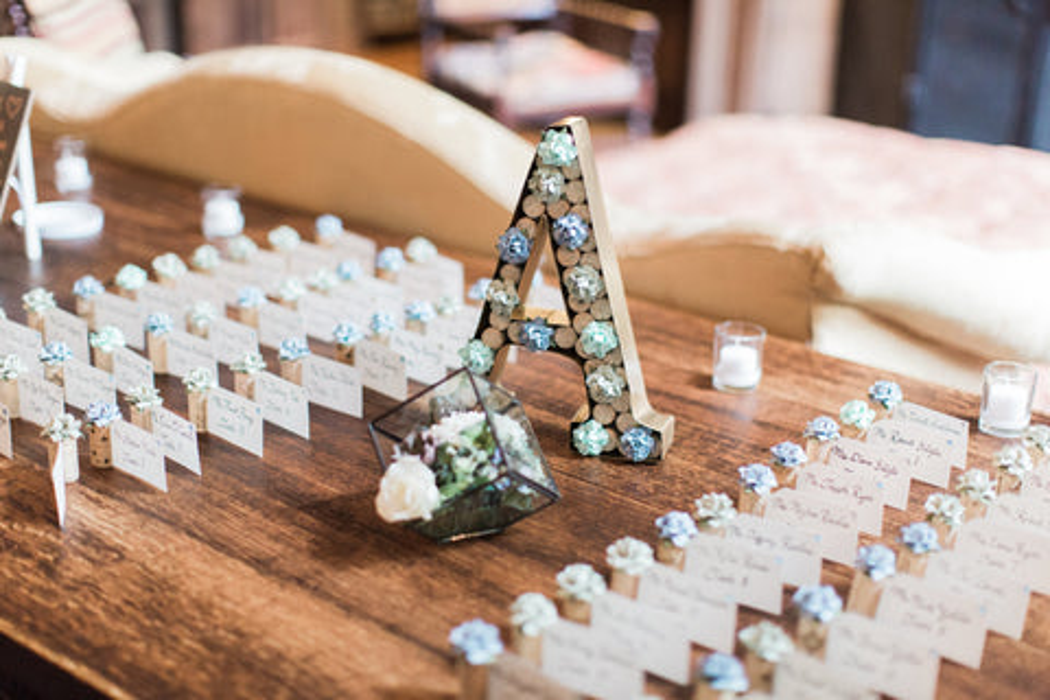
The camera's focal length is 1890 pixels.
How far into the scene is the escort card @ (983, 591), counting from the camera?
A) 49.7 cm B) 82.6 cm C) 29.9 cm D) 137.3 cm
D)
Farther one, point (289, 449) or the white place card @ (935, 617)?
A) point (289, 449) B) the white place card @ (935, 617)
A)
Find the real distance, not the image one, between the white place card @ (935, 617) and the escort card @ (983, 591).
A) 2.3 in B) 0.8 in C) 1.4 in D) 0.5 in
A)
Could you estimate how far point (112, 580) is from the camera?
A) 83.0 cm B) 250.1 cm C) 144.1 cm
C)
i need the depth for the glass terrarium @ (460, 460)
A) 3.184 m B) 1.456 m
B)
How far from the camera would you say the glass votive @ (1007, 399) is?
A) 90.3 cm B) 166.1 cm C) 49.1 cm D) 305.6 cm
B)
